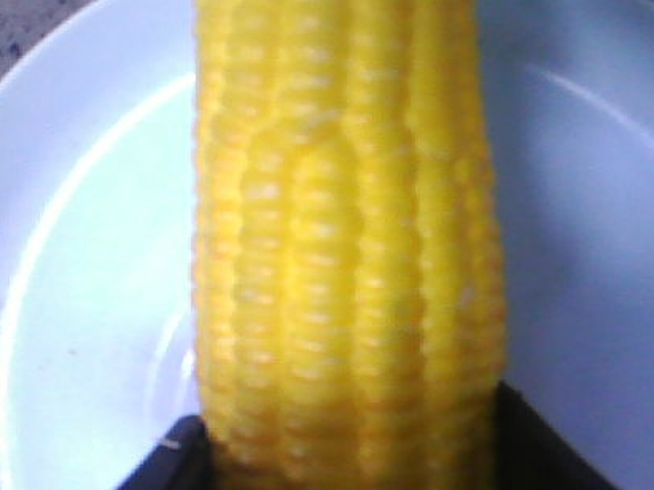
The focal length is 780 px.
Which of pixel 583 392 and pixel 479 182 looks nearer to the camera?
pixel 479 182

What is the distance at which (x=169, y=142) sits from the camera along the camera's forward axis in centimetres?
15.6

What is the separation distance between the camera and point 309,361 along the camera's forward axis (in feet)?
0.327

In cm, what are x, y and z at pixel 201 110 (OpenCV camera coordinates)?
(-1.7, -1.9, 10.9)

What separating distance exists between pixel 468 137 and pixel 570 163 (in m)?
0.040

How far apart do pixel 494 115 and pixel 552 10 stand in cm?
2.1

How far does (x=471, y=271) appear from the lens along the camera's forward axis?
0.345 ft

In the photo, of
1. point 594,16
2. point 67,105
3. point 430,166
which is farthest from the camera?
point 67,105

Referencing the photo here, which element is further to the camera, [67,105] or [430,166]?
[67,105]

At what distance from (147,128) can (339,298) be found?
0.073 m

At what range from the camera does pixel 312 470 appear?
0.099 meters

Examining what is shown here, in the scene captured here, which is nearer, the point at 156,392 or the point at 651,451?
the point at 651,451

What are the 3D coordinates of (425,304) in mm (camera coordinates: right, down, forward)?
(13, 8, 101)

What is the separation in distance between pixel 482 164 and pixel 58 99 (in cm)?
8.4

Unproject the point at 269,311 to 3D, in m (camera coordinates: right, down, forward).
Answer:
(-0.007, 0.009, 0.101)

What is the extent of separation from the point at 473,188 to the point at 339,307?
0.025 metres

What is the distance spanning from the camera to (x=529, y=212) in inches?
5.58

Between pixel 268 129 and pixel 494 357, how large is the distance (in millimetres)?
45

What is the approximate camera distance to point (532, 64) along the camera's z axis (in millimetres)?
136

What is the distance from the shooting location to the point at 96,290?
0.163 meters

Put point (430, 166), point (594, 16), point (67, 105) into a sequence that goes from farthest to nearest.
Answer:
point (67, 105)
point (594, 16)
point (430, 166)

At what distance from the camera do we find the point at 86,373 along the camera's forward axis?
6.50 inches

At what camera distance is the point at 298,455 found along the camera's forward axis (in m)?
0.101
